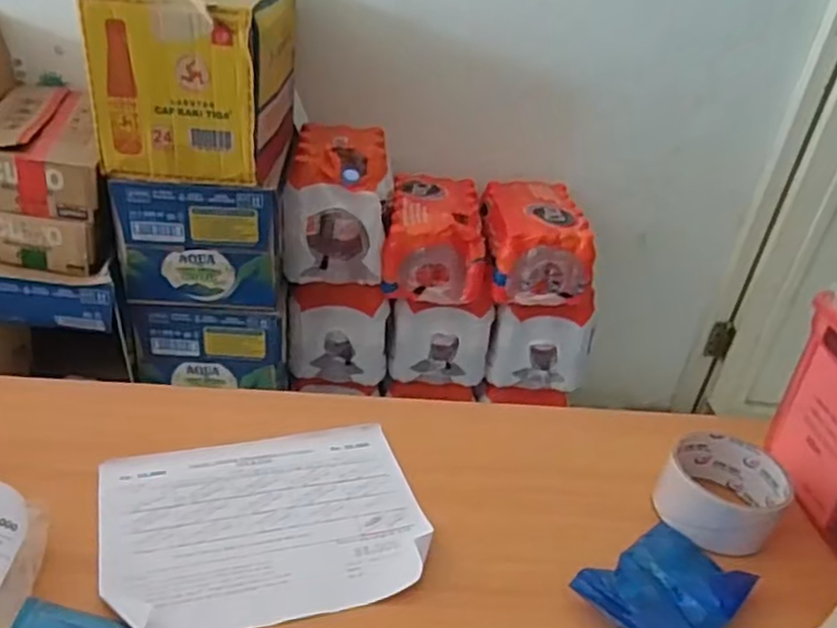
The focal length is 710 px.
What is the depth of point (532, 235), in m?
1.385
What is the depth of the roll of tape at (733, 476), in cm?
50.3
